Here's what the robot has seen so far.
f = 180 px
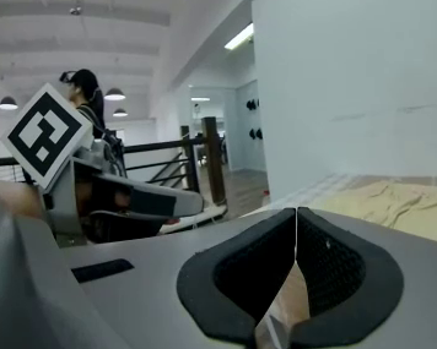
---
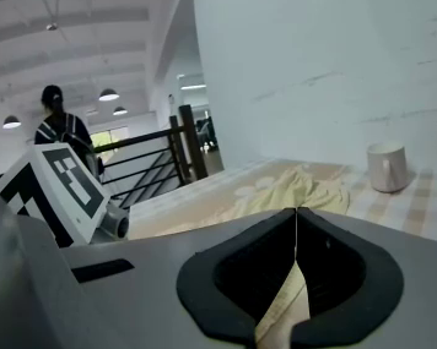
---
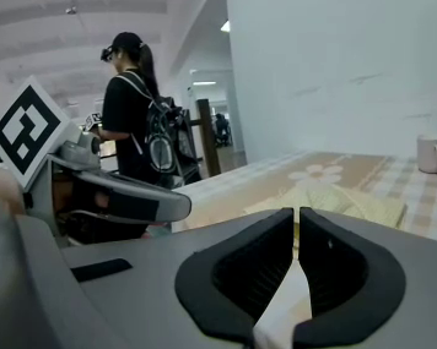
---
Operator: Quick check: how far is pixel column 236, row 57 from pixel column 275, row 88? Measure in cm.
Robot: Around 52.1 cm.
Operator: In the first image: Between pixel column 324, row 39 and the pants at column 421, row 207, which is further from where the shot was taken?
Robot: Pixel column 324, row 39.
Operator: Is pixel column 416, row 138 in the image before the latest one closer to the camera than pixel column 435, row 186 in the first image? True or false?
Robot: True.
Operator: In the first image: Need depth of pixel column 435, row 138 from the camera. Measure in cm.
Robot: Around 35.8 cm.
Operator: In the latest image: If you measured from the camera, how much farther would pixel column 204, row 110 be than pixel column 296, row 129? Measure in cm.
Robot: Around 158.8 cm.
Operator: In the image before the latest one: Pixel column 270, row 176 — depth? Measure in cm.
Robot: Around 61.3 cm.
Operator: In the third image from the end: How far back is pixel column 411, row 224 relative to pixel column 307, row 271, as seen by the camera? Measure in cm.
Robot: Around 19.1 cm.
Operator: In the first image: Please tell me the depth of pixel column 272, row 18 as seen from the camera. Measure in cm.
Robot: Around 94.2 cm.
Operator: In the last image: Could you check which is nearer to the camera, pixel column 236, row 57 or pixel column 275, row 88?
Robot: Pixel column 275, row 88.
